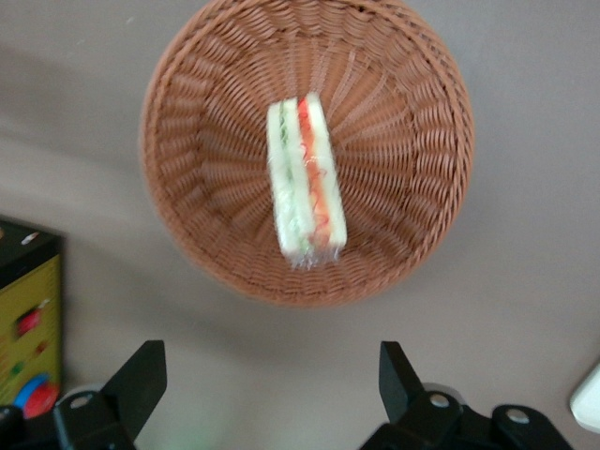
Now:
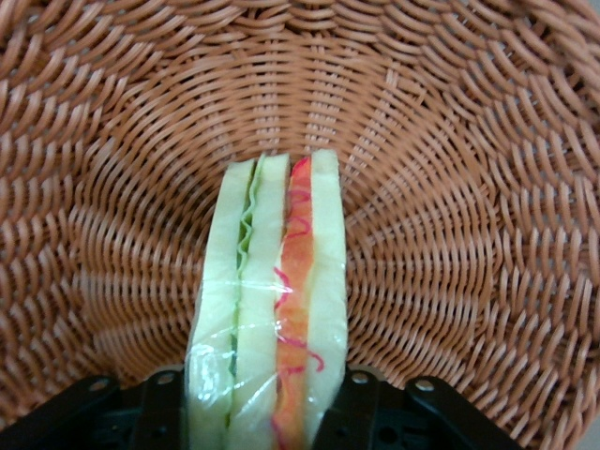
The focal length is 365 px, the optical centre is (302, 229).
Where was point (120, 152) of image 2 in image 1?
[221, 102]
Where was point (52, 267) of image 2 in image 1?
[192, 160]
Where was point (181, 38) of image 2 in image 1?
[249, 44]
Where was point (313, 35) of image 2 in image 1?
[312, 36]
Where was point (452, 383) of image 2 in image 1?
[393, 219]
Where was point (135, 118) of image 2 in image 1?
[228, 85]
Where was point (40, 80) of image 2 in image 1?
[192, 72]
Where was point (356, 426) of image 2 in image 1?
on the gripper
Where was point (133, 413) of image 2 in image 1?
on the gripper
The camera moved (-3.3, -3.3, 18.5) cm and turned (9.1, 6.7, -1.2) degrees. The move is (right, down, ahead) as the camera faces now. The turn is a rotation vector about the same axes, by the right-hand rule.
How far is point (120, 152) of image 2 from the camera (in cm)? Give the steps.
Same point in image 1: (221, 102)
Lens distortion: small
Corrected for the turn = (221, 102) rotated by (-9.1, -6.7, 1.2) degrees = (181, 159)
Shift in x = 181 - 120 = 61 px
Pixels from centre = 181 - 302 = -121 px
Depth = (focal length * move right - pixels from centre * move ahead) / shift = (365 * (-3.3) - (-121) * 18.5) / 61 = (-1204.5 - (-2238.5)) / 61 = 1034 / 61 = 17.0 cm
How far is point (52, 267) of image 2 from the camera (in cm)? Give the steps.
Same point in image 1: (192, 160)
Lens distortion: small
Corrected for the turn = (192, 160) rotated by (-9.1, -6.7, 1.2) degrees = (147, 214)
Shift in x = 147 - 52 = 95 px
Pixels from centre = 147 - 302 = -155 px
Depth = (focal length * move right - pixels from centre * move ahead) / shift = (365 * (-3.3) - (-155) * 18.5) / 95 = (-1204.5 - (-2867.5)) / 95 = 1663 / 95 = 17.5 cm
